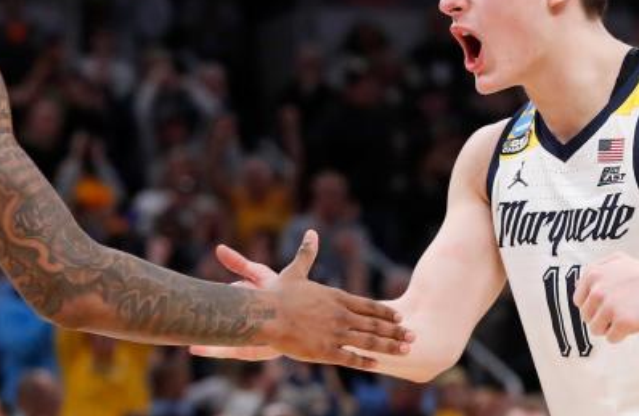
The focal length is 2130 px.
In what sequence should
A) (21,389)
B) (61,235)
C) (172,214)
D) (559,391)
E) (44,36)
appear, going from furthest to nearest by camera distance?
(44,36), (172,214), (21,389), (559,391), (61,235)

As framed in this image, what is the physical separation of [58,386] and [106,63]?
558 cm

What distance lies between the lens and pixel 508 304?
1624cm

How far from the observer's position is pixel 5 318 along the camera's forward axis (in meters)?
13.8

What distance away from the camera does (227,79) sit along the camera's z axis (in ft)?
63.2

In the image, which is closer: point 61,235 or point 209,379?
point 61,235

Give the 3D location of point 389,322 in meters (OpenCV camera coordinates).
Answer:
(0.15, 0.24, 4.42)

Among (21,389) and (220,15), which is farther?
(220,15)

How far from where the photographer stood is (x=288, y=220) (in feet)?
53.7

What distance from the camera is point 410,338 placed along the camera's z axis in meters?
4.52

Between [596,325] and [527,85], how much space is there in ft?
3.17

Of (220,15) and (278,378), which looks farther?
(220,15)

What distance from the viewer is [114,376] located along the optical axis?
47.0ft

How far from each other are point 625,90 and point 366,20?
15.6 meters

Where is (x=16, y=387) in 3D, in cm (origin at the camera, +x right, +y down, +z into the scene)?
(-186, 110, 1306)

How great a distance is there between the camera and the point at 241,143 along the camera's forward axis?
1908 cm

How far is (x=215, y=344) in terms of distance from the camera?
14.1 feet

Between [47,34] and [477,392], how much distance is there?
5735 mm

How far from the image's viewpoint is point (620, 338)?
4057 millimetres

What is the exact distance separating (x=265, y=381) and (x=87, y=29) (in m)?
6.10

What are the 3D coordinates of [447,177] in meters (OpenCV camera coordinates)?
(1.09, -0.26, 18.17)

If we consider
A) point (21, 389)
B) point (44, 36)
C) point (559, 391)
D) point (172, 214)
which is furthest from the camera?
point (44, 36)

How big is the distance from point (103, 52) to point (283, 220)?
2.70 m
